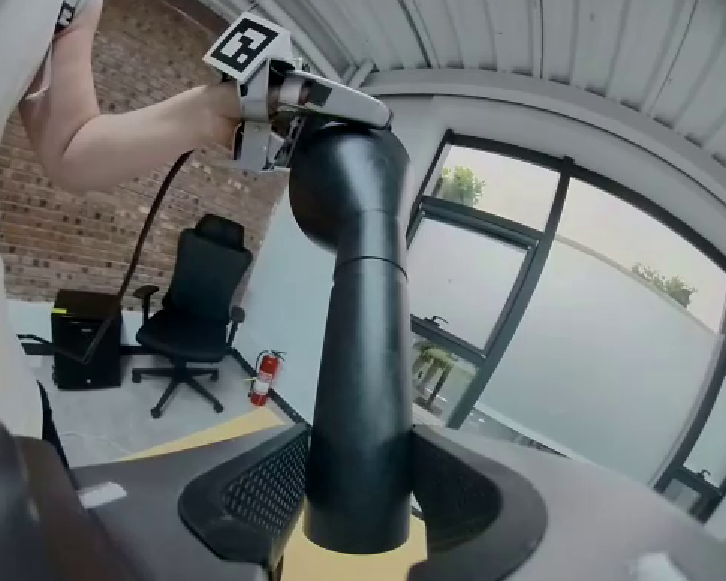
Let me know the depth of the red fire extinguisher at pixel (265, 375). Tell me briefly. About 152 cm.
Estimate how far from the lens the black office chair at pixel (190, 313) is. Tell me briefly. Around 135 cm.
Please report the distance between the lens and the point at (560, 351). Tell me briefly. About 108 cm.
I want to know how far the point at (451, 198) is from the red fire extinguisher at pixel (265, 375). Tell me briefly. 190 cm
Which of the two, the point at (259, 178) or the point at (548, 283), is further from the camera? Tell me briefly. The point at (259, 178), I'd say.
